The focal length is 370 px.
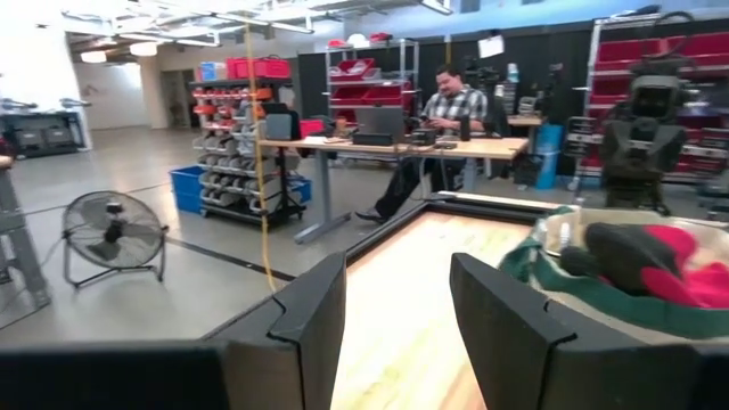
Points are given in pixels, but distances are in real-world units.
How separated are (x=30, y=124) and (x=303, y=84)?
3.791 m

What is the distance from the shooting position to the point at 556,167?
3.453m

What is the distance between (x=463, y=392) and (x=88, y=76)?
22.280 feet

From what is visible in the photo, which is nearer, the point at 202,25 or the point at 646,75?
the point at 646,75

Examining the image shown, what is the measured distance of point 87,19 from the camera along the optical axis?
5098 mm

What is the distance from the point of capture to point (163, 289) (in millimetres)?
2270

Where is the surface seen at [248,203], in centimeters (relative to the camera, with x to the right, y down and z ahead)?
(-104.4, -4.6, 324.1)

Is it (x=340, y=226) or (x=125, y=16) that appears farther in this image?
(x=125, y=16)

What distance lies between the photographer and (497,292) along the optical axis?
77 millimetres

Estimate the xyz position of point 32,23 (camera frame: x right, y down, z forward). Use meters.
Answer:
(-4.392, -2.428, 4.798)

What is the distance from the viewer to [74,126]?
5321 mm

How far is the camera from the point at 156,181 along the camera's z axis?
14.398ft

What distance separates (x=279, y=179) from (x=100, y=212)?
1.311 m

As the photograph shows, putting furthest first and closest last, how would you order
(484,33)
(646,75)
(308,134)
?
(484,33) → (308,134) → (646,75)

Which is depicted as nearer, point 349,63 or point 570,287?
point 570,287

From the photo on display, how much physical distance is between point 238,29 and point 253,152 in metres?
3.274

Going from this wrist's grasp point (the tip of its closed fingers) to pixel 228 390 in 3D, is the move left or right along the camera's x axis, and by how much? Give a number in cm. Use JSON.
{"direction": "left", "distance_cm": 2.4}

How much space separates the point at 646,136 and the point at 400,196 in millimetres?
2169

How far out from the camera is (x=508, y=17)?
406.9cm

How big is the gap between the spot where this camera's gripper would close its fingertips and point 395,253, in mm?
510

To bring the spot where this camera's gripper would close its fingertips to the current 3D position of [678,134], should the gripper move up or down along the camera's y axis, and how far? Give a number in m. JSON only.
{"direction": "up", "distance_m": 0.109}

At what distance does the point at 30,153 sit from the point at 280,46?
3.802 metres

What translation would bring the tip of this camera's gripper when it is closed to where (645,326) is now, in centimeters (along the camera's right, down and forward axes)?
(14.4, 4.6, 9.3)

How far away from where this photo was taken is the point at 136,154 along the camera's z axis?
17.452 ft

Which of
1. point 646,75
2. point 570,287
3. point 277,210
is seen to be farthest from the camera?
point 277,210

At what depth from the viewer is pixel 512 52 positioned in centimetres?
389.7

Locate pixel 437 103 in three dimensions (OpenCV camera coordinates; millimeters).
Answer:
(544, -816, 2849)
